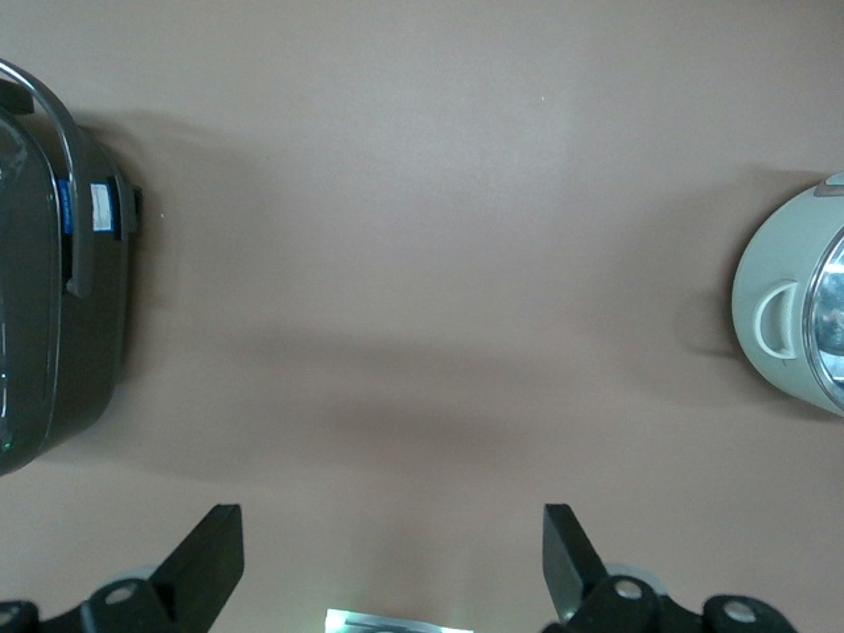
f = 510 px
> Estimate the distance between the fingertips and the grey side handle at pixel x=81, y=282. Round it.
0.43 m.
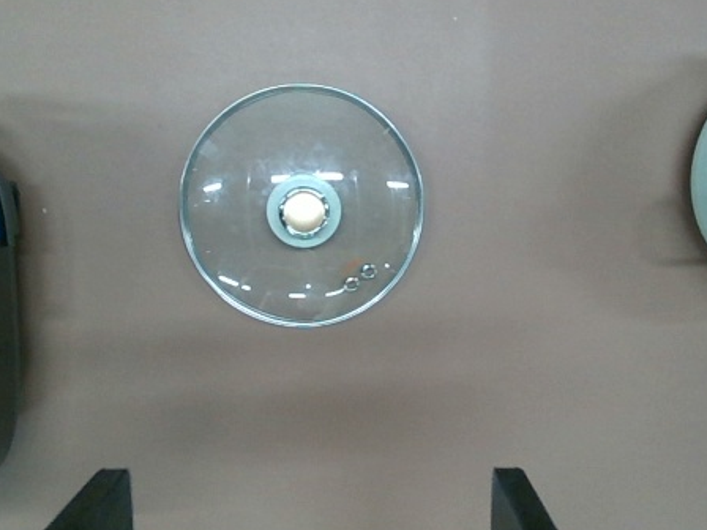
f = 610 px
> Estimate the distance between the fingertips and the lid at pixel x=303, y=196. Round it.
0.42 m.
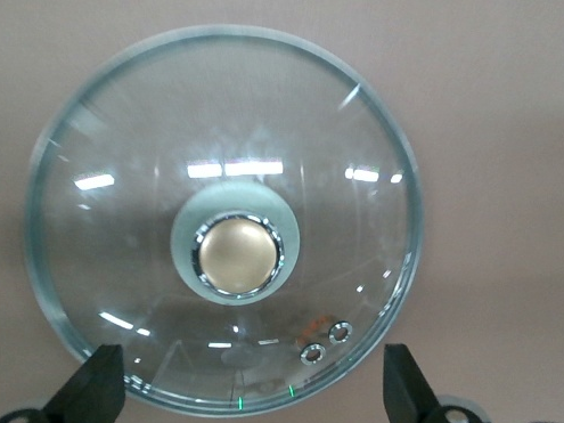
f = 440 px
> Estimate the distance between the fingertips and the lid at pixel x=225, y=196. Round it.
0.09 m.
